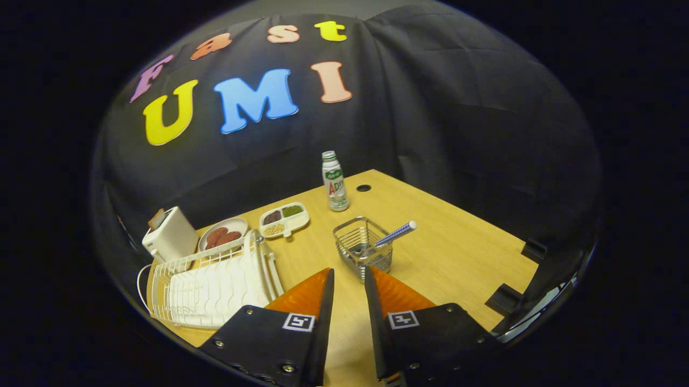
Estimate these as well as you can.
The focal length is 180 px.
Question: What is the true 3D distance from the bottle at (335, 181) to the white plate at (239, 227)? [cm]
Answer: 37.2 cm

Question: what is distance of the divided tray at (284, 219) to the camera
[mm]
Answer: 516 mm

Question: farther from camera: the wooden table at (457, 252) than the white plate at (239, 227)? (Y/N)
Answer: N

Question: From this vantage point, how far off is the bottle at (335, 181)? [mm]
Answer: 487 mm

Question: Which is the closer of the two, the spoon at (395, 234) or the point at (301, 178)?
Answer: the spoon at (395, 234)

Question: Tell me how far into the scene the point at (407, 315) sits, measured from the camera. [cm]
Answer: 6.5 cm

